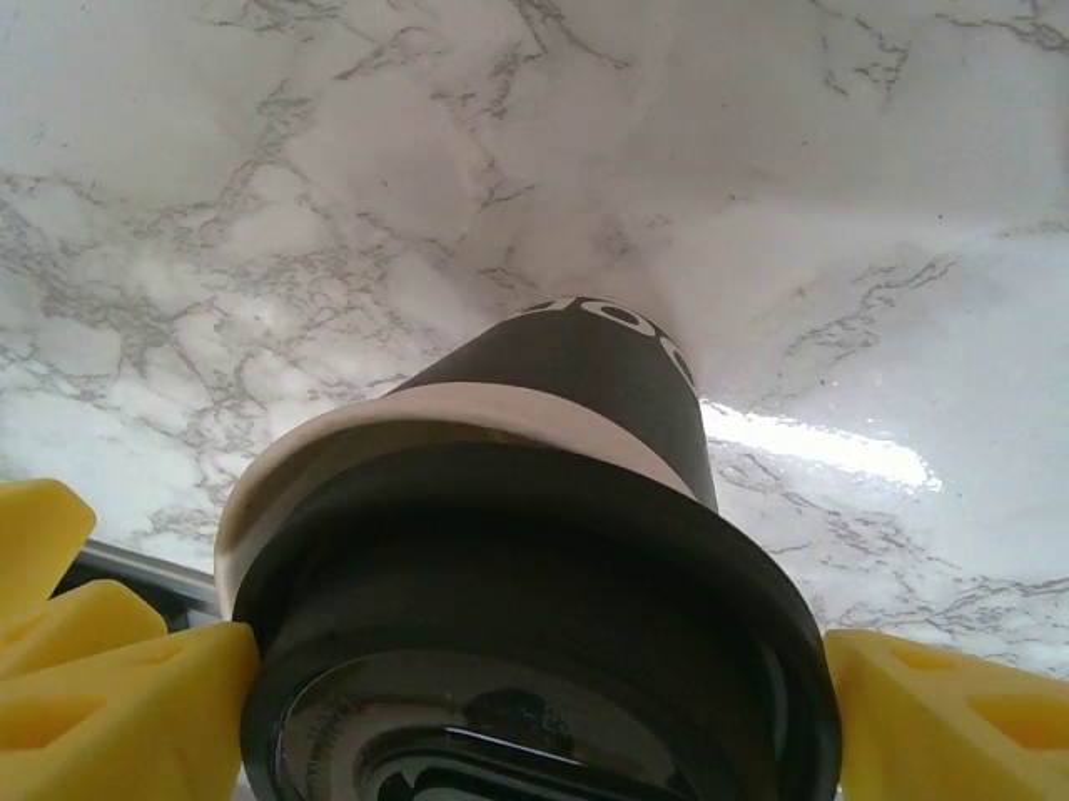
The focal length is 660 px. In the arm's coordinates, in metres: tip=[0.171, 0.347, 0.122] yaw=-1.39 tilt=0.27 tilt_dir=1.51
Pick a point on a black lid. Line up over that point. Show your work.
Black lid: pixel (535, 568)
Where the gripper would land: (537, 655)
Gap right in the picture ~ 0.004 m
Gap up in the picture ~ 0.026 m
Picture right, in the arm's axes = (cos(yaw), sin(yaw)) = (cos(-1.39), sin(-1.39)) = (0.180, -0.984)
Picture up, in the arm's axes = (-sin(yaw), cos(yaw)) = (0.984, 0.180)
Move = gap right * picture right + gap up * picture up = 0.004 * (0.180, -0.984) + 0.026 * (0.984, 0.180) = (0.026, 0.001) m
Target = tip + move = (0.171, 0.347) + (0.026, 0.001) = (0.197, 0.348) m
Distance to move = sqrt(0.026**2 + 0.001**2) = 0.026 m
Lined up before moving (within 0.02 m)? 0.026 >= 0.02, so no
